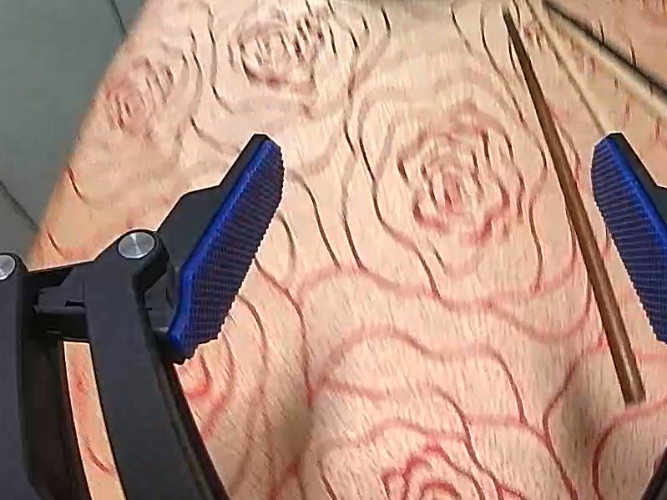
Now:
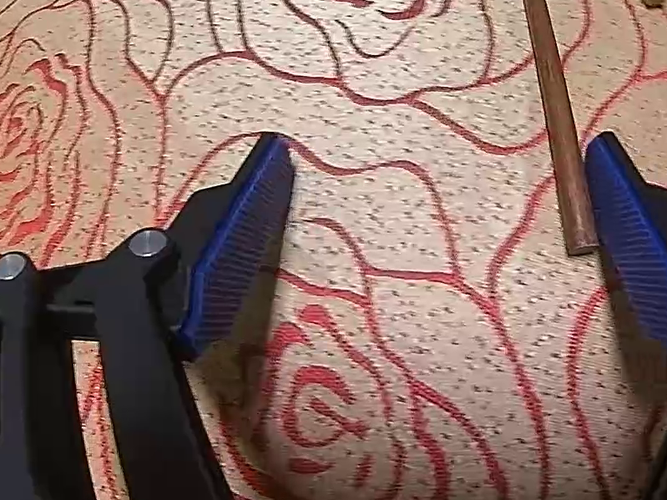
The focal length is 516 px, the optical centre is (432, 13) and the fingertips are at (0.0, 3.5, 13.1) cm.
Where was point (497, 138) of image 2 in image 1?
[549, 331]
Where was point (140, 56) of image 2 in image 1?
[269, 265]
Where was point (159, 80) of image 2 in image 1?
[291, 288]
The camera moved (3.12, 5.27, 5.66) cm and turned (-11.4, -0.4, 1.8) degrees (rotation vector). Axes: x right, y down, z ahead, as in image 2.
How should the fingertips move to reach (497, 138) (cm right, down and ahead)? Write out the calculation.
Match in image 1: (549, 331)
Lens distortion: too large to triangulate
Depth ≈ 13.0 cm
Right of the camera = (x - centre x) · depth / focal length = (497 - 432) · 13.0 / 516 = 1.6 cm
Down from the camera = (y - centre y) · depth / focal length = (138 - 13) · 13.0 / 516 = 3.1 cm
From the fingertips = (right, down, depth) - fingertips = (1.6, 3.1, 13.0) - (0.0, 3.5, 13.1) = (1.6, -0.4, -0.1) cm
Between the fingers? yes
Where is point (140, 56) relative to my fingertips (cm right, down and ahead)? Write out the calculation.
Match in image 1: (269, 265)
Lens distortion: too large to triangulate
Depth ≈ 14.9 cm
Right of the camera ≈ -9.6 cm
Down from the camera ≈ 1.4 cm
From the fingertips = (right, down, depth) - fingertips = (-9.6, 1.4, 14.9) - (0.0, 3.5, 13.1) = (-9.6, -2.1, 1.8) cm
Between the fingers? no
